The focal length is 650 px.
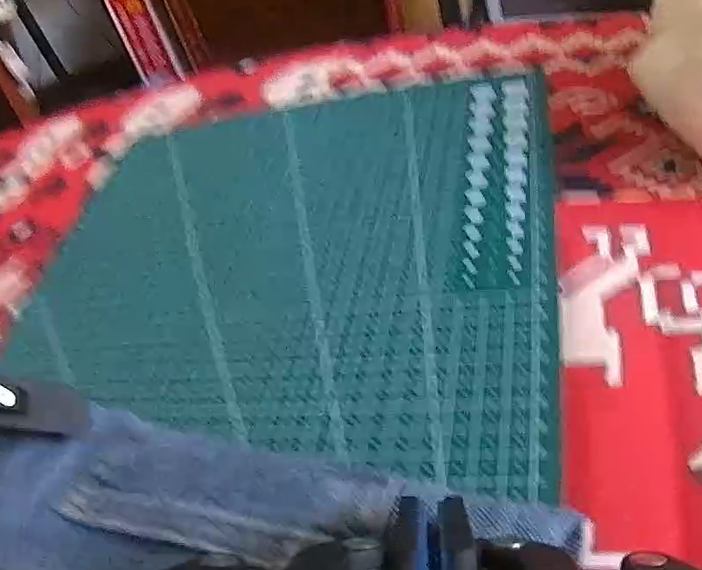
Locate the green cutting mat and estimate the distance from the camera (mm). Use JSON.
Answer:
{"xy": [311, 271], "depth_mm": 302}

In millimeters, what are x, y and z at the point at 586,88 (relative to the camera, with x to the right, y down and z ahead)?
(136, -120, 355)

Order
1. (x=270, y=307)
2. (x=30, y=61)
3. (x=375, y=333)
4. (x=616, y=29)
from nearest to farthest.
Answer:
(x=375, y=333), (x=270, y=307), (x=616, y=29), (x=30, y=61)

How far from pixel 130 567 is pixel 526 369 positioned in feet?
0.50

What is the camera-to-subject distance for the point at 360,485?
185mm

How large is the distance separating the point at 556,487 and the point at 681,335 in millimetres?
79

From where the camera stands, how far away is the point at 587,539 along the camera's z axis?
0.580ft

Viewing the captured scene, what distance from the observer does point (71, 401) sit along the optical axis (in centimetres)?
23.6

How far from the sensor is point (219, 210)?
36.5 cm

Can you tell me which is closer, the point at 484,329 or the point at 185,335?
the point at 484,329

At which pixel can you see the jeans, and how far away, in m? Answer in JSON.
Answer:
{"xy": [172, 506], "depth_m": 0.194}

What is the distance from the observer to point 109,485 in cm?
21.0

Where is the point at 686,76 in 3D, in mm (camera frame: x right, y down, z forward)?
(154, -103, 264)

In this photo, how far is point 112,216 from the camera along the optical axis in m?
0.40

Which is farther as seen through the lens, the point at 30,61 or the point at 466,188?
the point at 30,61

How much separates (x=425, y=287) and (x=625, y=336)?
87 millimetres

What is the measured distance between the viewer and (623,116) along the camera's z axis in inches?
12.74

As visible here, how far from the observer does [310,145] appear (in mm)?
385

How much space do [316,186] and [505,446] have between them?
0.631ft
